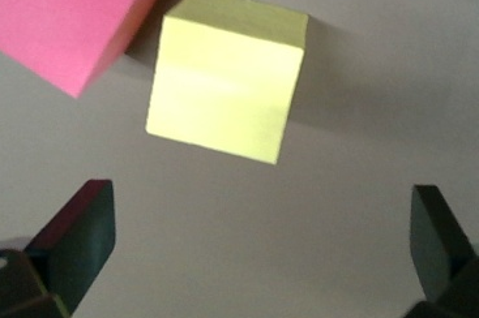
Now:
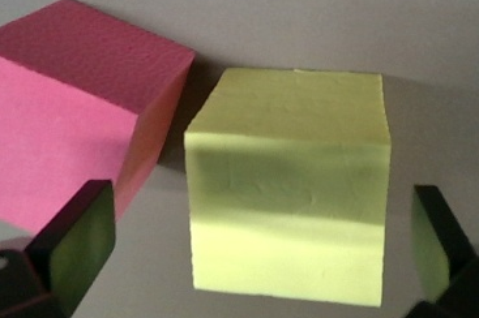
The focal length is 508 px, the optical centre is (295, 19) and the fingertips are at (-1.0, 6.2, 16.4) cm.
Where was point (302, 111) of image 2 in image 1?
[247, 22]
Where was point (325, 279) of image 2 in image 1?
[241, 137]
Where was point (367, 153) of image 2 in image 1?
[287, 51]
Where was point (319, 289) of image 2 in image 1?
[235, 145]
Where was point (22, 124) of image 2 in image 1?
out of view
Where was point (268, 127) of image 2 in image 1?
[222, 24]
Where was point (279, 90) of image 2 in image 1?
[233, 7]
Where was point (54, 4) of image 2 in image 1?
out of view
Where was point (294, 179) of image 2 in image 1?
[234, 59]
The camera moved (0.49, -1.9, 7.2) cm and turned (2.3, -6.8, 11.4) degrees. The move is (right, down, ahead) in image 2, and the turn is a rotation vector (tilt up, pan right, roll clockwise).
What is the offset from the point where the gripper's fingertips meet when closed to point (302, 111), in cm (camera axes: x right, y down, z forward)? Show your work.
Same point in image 1: (247, 22)
Lens distortion: small
With the camera's turn undone = (247, 22) rotated by (-2.3, 6.8, -11.4) degrees = (311, 46)
Shift in y = 46 − 111 = -65 px
Pixels from centre = 46 − 19 = 27 px
Depth = (focal length × move down − pixels from centre × move ahead) ÷ shift = (508 × (-1.9) − 27 × 7.2) ÷ (-65) = (-965.2 − 194.4) ÷ (-65) = -1159.6 ÷ (-65) = 17.8 cm
Right of the camera = (x − centre x) × depth ÷ focal length = (302 − 295) × 17.8 ÷ 508 = 0.2 cm
Down from the camera = (y − centre y) × depth ÷ focal length = (111 − 19) × 17.8 ÷ 508 = 3.2 cm
Offset = (right, down, depth) − fingertips = (0.2, 3.2, 17.8) − (-1.0, 6.2, 16.4) = (1.2, -3.0, 1.4) cm
If I closed now, would that point be between the fingertips? no
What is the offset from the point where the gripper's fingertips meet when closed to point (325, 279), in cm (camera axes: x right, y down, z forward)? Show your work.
Same point in image 1: (241, 137)
Lens distortion: small
With the camera's turn undone = (241, 137) rotated by (-2.3, 6.8, -11.4) degrees = (327, 161)
Shift in y = 161 − 279 = -118 px
Pixels from centre = 161 − 19 = 142 px
Depth = (focal length × move down − pixels from centre × move ahead) ÷ shift = (508 × (-1.9) − 142 × 7.2) ÷ (-118) = (-965.2 − 1022.4) ÷ (-118) = -1987.6 ÷ (-118) = 16.8 cm
Right of the camera = (x − centre x) × depth ÷ focal length = (325 − 295) × 16.8 ÷ 508 = 1.0 cm
Down from the camera = (y − centre y) × depth ÷ focal length = (279 − 19) × 16.8 ÷ 508 = 8.6 cm
Offset = (right, down, depth) − fingertips = (1.0, 8.6, 16.8) − (-1.0, 6.2, 16.4) = (2.0, 2.4, 0.4) cm
If I closed now, would that point be between the fingertips? no
